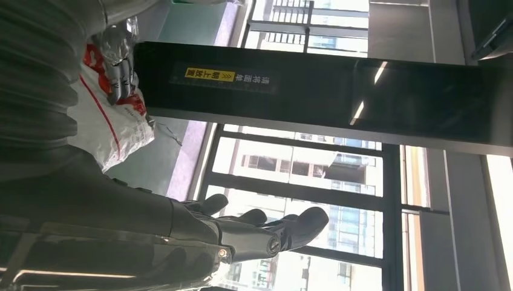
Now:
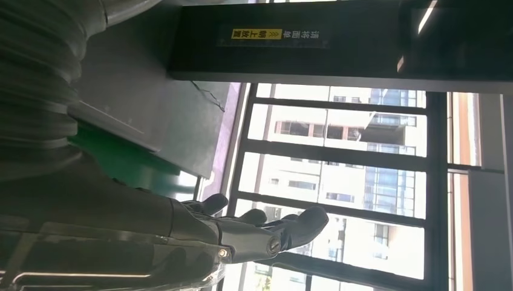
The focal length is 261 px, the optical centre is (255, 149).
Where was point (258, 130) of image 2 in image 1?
[223, 163]
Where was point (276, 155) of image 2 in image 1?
[241, 190]
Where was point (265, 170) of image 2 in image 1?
[230, 204]
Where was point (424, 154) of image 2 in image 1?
[381, 194]
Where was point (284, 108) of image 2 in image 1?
[251, 143]
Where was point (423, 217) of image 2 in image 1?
[381, 256]
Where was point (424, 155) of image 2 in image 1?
[381, 195]
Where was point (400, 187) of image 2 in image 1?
[362, 224]
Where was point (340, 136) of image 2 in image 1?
[306, 173]
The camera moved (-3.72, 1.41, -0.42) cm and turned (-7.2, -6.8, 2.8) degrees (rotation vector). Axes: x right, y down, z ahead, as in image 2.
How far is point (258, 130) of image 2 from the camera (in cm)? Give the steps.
Same point in image 1: (223, 163)
Lens distortion: small
With the camera's turn undone = (223, 163) rotated by (7.2, 6.8, -2.8) degrees = (254, 131)
Parallax in x = 254 - 258 = -4 px, too small to triangulate
Depth by eye ≈ 303.4 cm
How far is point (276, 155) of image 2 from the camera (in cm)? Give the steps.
Same point in image 1: (241, 190)
Lens distortion: small
With the camera's turn undone = (241, 190) rotated by (7.2, 6.8, -2.8) degrees = (273, 157)
Parallax in x = 273 - 276 = -3 px, too small to triangulate
Depth by eye ≈ 289.6 cm
